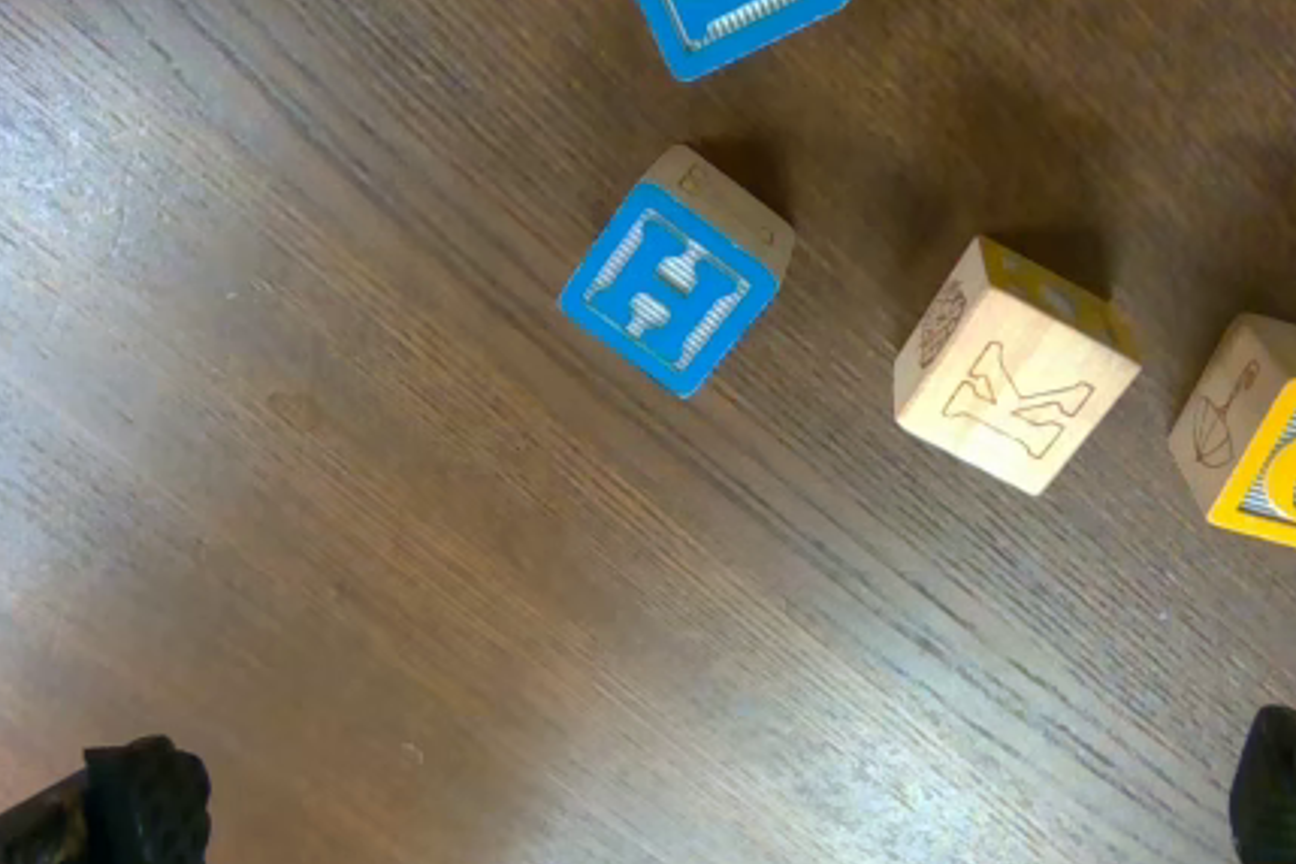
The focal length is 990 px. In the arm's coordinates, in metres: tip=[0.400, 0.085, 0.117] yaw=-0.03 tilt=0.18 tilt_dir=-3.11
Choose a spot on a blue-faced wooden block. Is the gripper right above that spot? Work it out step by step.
Blue-faced wooden block: at (678, 276)
Spot straight below the gripper: (795, 339)
Error right in the image ≈ -0.018 m
Error up in the image ≈ 0.021 m
Image right, in the arm's axes = (cos(yaw), sin(yaw)) = (cos(-0.03), sin(-0.03)) = (1.000, -0.030)
Image up, in the arm's axes = (-sin(yaw), cos(yaw)) = (0.030, 1.000)
Move = error right · image right + error up · image up = -0.018 · (1.000, -0.030) + 0.021 · (0.030, 1.000) = (-0.017, 0.022) m
New position = tip + move = (0.400, 0.085) + (-0.017, 0.022) = (0.383, 0.107) m
Distance to move = √((-0.017)² + 0.022²) = 0.028 m
Lined up (within 0.02 m)? 0.028 ≥ 0.02, so no
